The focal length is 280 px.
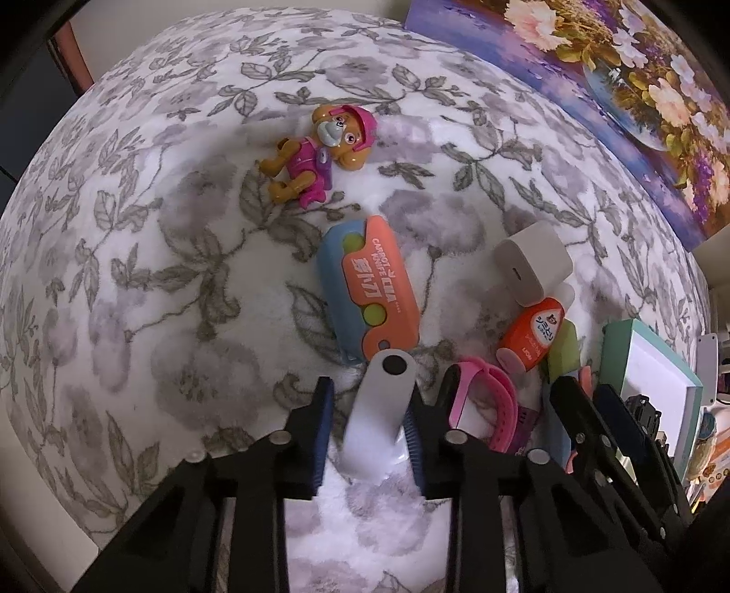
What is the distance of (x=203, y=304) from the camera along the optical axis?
13.8cm

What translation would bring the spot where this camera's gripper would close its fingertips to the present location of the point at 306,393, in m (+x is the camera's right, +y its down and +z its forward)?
(-0.029, 0.006, 0.005)

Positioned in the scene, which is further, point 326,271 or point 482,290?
point 482,290

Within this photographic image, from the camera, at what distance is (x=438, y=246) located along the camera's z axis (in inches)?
6.21

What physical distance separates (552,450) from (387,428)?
121 millimetres

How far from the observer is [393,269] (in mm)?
131

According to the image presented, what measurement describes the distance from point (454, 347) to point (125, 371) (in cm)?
19.9

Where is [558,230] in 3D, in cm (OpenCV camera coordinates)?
(15.1, -6.4, 17.2)

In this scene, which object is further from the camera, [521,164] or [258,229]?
[521,164]

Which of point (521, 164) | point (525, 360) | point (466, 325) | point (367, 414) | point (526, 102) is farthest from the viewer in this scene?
point (526, 102)

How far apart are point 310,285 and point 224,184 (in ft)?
0.303

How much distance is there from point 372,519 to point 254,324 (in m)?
0.127

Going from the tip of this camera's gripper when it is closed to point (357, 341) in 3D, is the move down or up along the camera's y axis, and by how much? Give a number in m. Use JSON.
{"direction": "up", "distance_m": 0.022}

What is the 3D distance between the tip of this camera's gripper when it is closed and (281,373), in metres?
0.042

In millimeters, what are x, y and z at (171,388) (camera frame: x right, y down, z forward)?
(-108, 43, 127)

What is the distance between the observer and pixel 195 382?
12.9 cm

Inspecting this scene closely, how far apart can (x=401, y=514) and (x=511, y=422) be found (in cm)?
8.1

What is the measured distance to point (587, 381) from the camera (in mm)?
134

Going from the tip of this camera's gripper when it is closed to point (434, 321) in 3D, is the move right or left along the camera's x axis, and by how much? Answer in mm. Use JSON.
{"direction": "right", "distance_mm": 39}

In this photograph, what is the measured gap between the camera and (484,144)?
17.4 cm

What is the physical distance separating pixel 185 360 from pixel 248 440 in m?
0.056

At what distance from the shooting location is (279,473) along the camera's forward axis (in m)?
0.066

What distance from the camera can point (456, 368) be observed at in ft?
0.437

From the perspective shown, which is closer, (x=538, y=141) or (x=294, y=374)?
(x=294, y=374)

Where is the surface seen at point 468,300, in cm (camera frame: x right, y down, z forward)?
(6.1, -0.7, 15.4)

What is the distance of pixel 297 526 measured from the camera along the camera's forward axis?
120 mm

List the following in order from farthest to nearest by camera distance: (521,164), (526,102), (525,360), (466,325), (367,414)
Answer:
(526,102), (521,164), (466,325), (525,360), (367,414)
